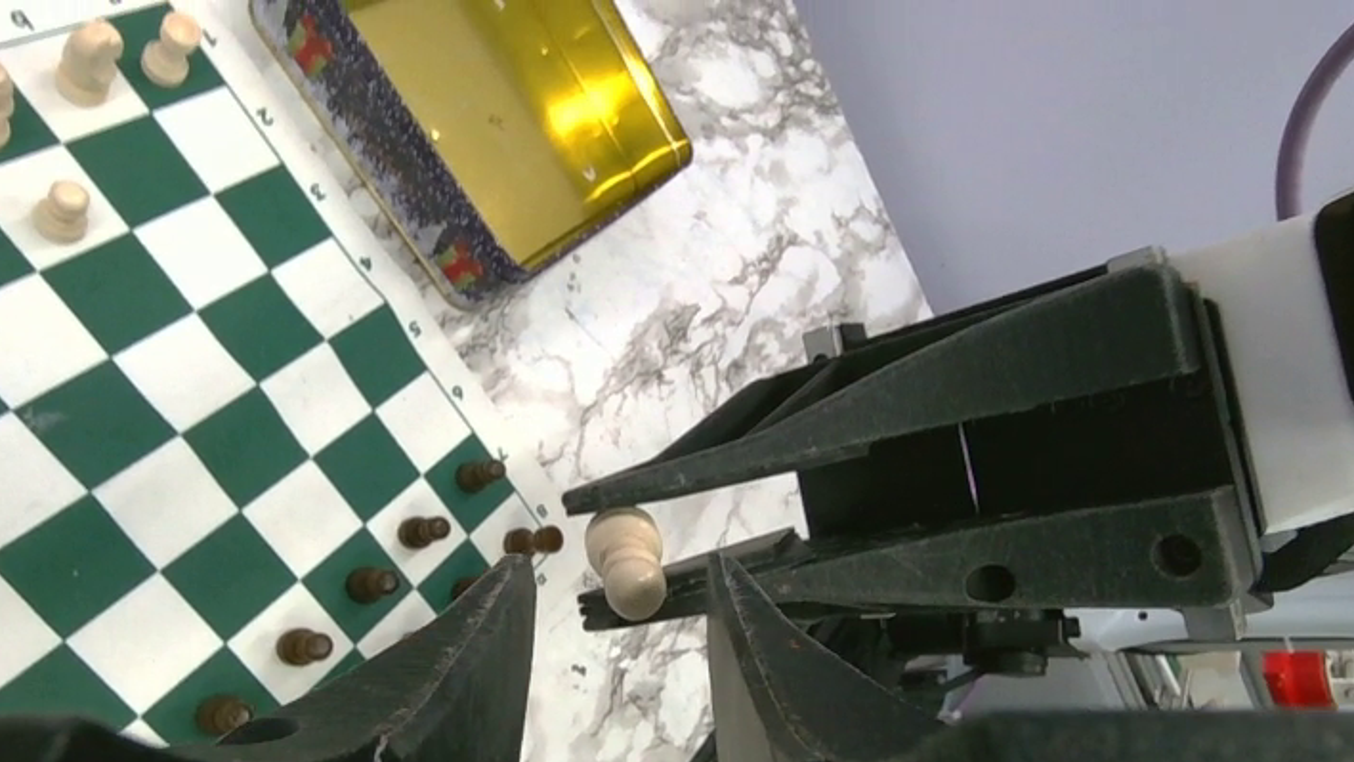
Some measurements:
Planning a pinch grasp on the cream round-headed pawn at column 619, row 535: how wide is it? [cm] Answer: Maybe 1.3 centimetres.
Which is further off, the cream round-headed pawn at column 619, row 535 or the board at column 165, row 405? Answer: The board lies farther out.
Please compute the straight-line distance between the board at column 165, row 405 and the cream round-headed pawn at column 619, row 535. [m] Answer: It comes to 0.241 metres.
